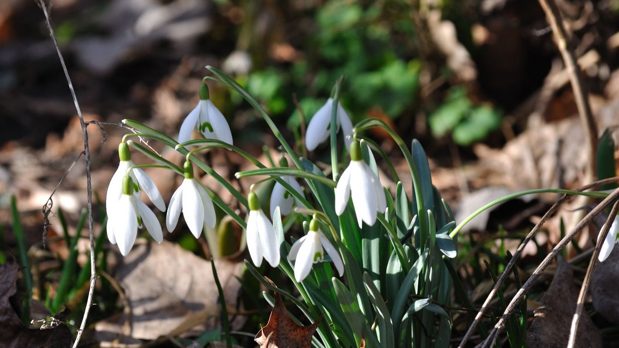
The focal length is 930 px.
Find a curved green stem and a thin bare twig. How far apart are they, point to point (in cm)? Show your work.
Curved green stem: at (519, 194), depth ≈ 38.4 cm
Thin bare twig: at (580, 303), depth ≈ 39.4 cm
Offset in the image plane ≈ 5.4 cm
Depth offset = 39.4 − 38.4 = 1.0 cm
Distance = √(offset in the image plane² + depth offset²) = √(5.4² + 1.0²) = 5.5 cm
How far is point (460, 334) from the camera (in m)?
0.488
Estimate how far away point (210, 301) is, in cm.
55.3
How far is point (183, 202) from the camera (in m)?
0.377
